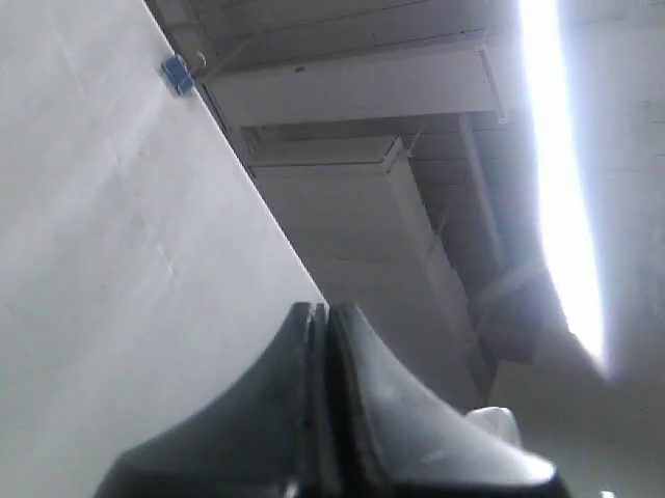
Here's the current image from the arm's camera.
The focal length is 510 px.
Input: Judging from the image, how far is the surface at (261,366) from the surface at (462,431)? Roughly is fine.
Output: 3 cm
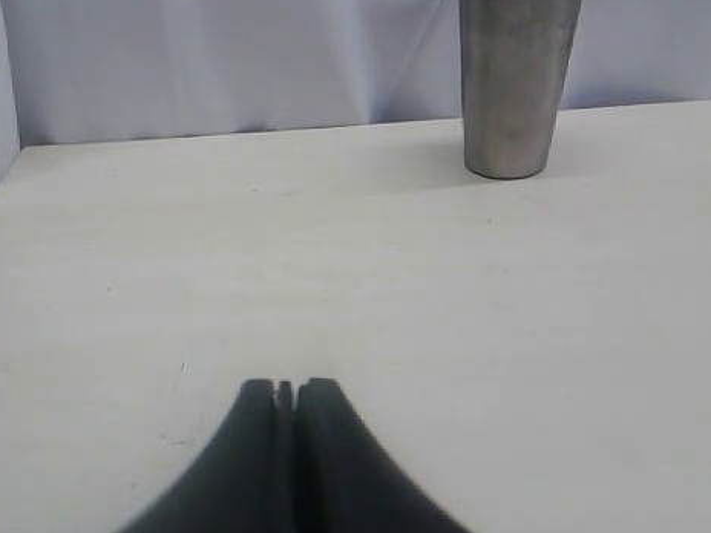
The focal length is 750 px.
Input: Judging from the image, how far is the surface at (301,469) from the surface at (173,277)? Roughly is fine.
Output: 40 cm
